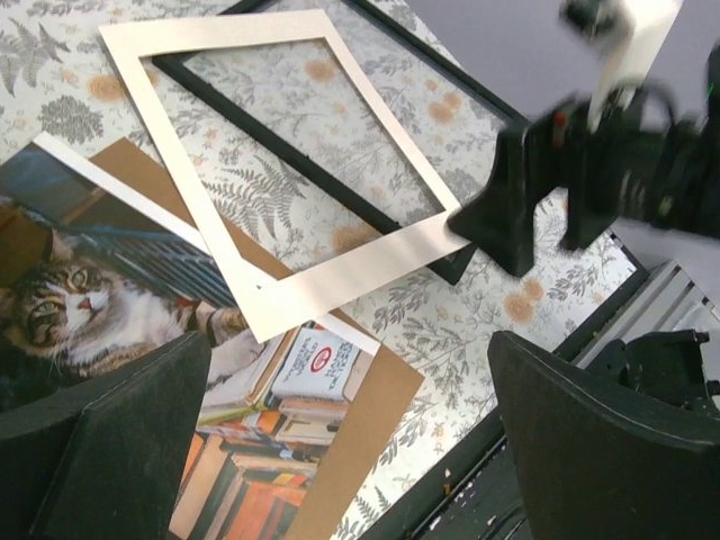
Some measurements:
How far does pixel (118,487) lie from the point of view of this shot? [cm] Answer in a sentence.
The distance between the lens and pixel (118,487) is 9.0 centimetres.

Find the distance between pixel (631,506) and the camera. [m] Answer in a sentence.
Pixel (631,506) appears at a camera distance of 0.074 metres.

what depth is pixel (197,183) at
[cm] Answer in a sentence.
The estimated depth of pixel (197,183) from the camera is 50.9 centimetres.

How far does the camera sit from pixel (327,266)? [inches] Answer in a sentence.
Relative to the camera, pixel (327,266) sits at a depth of 20.5 inches.

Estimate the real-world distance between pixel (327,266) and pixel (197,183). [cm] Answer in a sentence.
Pixel (327,266) and pixel (197,183) sit about 16.2 centimetres from each other.

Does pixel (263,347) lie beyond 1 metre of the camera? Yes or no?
no

